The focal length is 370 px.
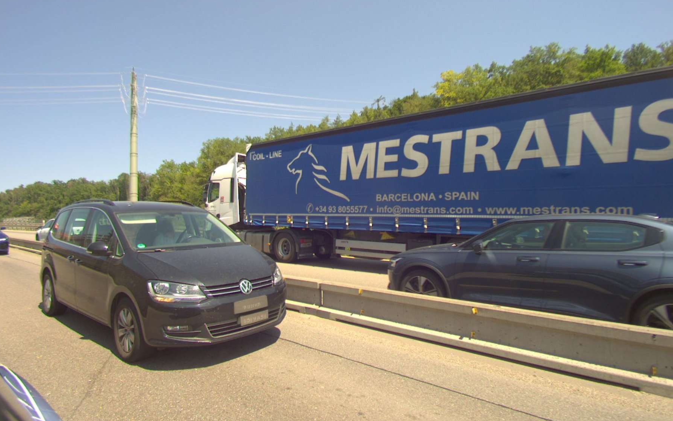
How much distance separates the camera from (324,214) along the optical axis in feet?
36.0

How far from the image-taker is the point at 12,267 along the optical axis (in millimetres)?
11276

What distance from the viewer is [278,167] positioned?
12.3 m

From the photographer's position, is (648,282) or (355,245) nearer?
(648,282)

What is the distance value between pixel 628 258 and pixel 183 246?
5.10m

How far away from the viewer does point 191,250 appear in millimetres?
4708

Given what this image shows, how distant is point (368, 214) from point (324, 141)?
2.64 m

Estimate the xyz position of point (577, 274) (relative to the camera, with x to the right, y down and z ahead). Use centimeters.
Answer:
(267, 69, 426)

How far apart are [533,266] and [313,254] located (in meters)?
7.82

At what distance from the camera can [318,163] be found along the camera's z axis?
11.2 m

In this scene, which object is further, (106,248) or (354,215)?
(354,215)

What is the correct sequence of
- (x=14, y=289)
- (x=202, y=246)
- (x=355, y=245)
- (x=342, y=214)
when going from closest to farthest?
(x=202, y=246) < (x=14, y=289) < (x=342, y=214) < (x=355, y=245)

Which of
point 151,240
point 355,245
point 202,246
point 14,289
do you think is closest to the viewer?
point 202,246

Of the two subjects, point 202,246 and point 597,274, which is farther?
point 202,246

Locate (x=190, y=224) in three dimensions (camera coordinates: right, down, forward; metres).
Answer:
(-2.27, 0.21, 5.76)

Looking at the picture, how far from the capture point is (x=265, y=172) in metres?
14.0

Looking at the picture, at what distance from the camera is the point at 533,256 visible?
459cm

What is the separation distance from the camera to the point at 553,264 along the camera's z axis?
4.42m

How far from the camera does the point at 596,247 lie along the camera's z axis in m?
4.07

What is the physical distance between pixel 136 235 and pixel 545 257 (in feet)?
19.2

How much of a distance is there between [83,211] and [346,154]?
6.74 metres

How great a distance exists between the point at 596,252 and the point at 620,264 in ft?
0.83

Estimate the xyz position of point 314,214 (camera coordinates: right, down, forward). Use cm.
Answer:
(-68, 10, 1124)
